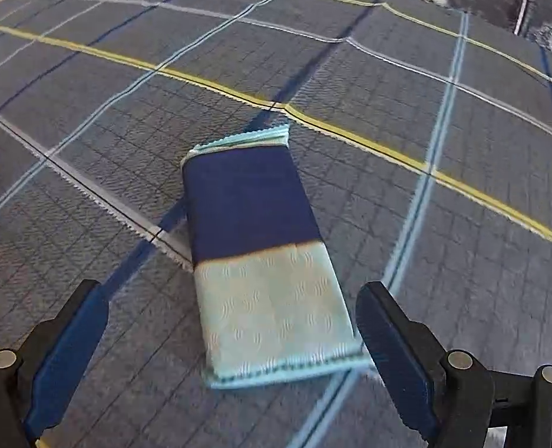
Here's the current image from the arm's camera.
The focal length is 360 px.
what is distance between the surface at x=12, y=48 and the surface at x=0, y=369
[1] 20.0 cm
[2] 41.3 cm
[2] 41.3 cm

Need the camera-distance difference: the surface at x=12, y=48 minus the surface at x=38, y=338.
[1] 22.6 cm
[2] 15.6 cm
[1] 22.6 cm

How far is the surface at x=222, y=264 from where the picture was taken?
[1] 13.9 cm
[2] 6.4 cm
[1] 13.9 cm

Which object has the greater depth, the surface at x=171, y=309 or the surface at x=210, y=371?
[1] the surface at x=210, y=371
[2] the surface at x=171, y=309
[2] the surface at x=171, y=309

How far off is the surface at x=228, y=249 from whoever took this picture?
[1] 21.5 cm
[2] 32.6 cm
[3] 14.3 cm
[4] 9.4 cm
[3] 14.3 cm

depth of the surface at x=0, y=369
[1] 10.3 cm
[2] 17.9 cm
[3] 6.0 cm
[3] 6.0 cm

